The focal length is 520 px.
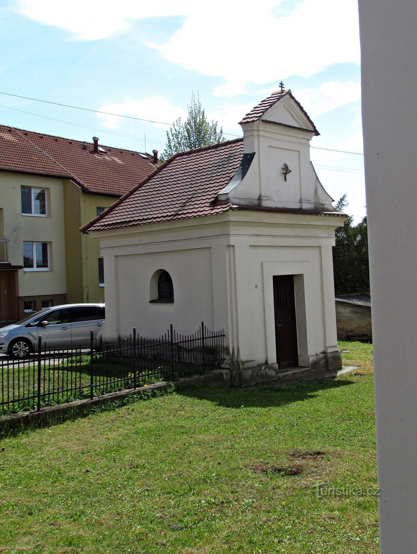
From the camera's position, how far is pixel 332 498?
16.9 ft

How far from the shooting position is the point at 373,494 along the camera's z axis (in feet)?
16.9

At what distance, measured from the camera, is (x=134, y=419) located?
341 inches

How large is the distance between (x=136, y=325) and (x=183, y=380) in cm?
415

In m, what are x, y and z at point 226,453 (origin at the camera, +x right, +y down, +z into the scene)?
(0.24, 2.30, 6.77)

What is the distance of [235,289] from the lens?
12148 mm

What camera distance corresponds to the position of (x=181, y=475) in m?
6.05

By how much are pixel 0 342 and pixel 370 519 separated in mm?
14480

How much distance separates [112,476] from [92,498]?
2.15 feet

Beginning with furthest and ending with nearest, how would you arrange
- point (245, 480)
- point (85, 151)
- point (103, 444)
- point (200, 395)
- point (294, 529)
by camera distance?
point (85, 151), point (200, 395), point (103, 444), point (245, 480), point (294, 529)

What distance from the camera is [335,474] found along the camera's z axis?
5.76 m

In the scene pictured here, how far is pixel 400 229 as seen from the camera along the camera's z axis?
253 cm

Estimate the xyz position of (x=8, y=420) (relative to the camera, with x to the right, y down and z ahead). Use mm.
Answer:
(-3096, 2227, 8023)

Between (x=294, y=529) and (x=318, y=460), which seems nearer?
(x=294, y=529)

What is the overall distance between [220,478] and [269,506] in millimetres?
955

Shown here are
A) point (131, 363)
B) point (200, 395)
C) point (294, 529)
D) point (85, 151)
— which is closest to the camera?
point (294, 529)

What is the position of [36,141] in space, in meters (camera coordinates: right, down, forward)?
(-10.07, -7.91, 30.23)

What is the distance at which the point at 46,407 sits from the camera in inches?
345

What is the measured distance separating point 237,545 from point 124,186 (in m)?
28.2

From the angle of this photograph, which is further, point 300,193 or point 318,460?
point 300,193

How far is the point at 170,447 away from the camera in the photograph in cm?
713

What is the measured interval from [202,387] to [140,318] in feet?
13.6

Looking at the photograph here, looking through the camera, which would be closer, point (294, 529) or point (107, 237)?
point (294, 529)
